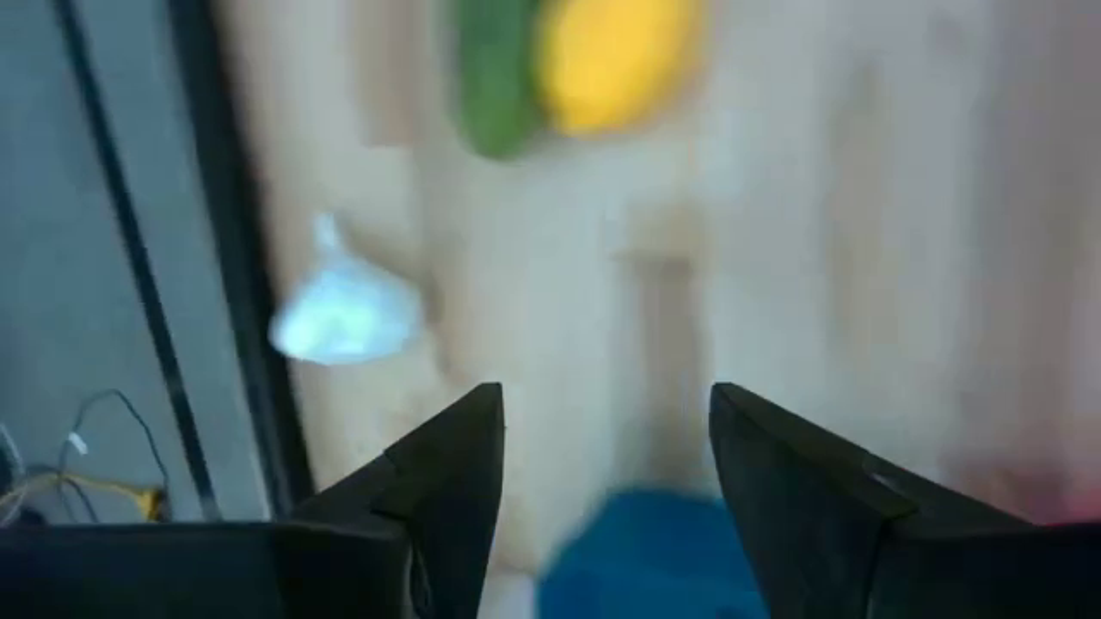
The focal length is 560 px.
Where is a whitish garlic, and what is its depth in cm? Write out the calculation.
Location: (344, 313)
Endpoints: (303, 282), (421, 330)
Apparent size = sqrt((421 - 303)^2 + (330 - 282)^2) = 127 px
Physical size: about 5.9 cm
Distance = focal length * physical size / apparent size = 560 * 5.9 / 127 = 26.0 cm
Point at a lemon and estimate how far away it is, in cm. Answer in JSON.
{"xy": [613, 62], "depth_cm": 18.1}
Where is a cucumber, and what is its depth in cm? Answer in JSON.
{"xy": [494, 78], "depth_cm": 19.6}
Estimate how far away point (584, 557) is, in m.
0.205
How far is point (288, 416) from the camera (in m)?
0.319
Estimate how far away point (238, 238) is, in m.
0.290
